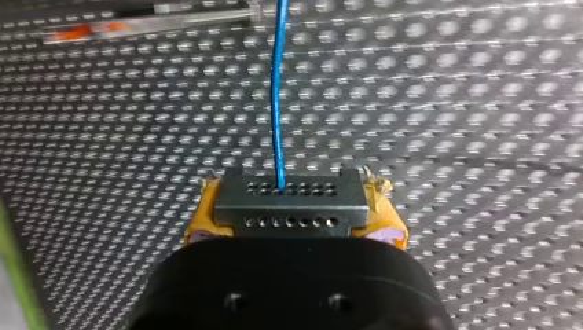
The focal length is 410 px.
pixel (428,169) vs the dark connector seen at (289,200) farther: pixel (428,169)
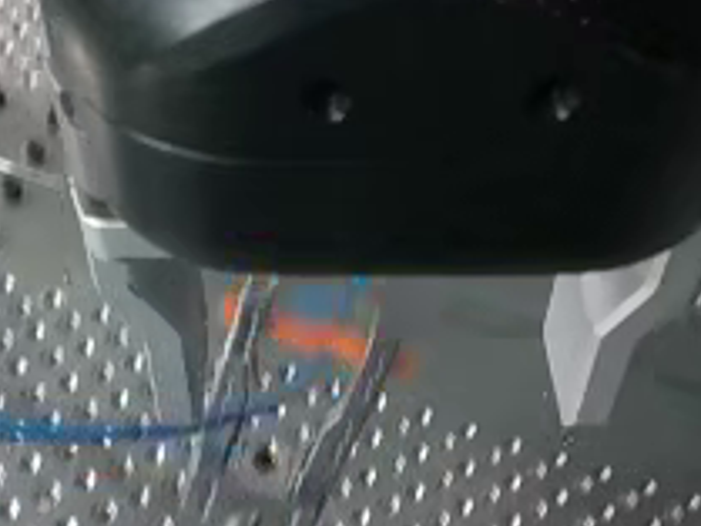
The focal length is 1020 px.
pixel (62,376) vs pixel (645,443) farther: pixel (645,443)
